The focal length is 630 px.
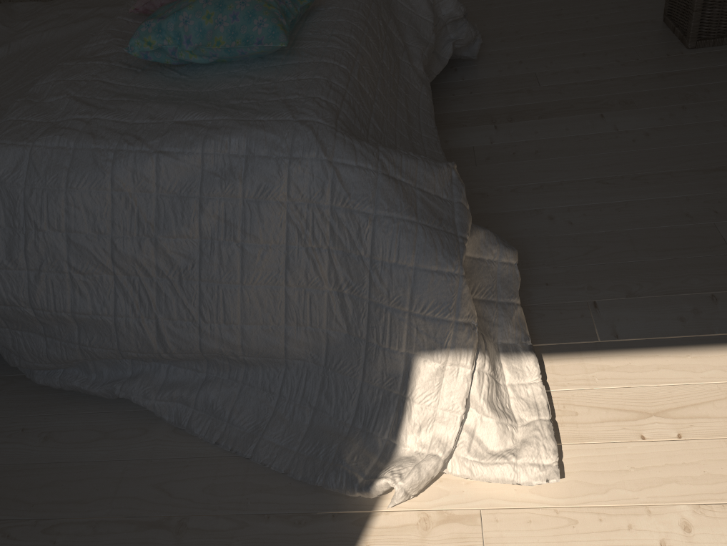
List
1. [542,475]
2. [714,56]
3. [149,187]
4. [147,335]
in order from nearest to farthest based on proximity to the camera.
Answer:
[542,475], [149,187], [147,335], [714,56]

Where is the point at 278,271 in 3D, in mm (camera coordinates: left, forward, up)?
(156, 1164, 3)

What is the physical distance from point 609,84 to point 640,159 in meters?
0.45

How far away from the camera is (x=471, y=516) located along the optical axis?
1075mm

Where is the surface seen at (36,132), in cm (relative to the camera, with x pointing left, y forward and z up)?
(62, 117, 27)

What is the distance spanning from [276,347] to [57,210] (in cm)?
47

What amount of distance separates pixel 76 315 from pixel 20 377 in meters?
0.39

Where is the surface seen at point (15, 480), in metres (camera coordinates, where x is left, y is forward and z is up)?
(0.68, 1.27, -0.40)

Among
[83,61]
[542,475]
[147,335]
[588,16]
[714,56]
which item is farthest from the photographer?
[588,16]

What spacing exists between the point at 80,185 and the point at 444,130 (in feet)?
3.88

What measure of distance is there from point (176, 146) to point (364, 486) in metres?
0.67

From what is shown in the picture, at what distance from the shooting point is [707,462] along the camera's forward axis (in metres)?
1.08

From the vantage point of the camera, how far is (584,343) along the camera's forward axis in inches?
50.7

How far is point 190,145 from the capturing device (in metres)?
1.12

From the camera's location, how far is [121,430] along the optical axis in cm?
132

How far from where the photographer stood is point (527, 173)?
1739 millimetres

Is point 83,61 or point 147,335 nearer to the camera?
point 147,335

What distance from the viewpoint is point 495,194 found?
1694mm

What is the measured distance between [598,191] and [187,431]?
3.77 feet

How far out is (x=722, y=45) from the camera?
210 centimetres

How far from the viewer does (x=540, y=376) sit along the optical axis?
3.87ft

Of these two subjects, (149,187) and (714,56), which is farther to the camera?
(714,56)
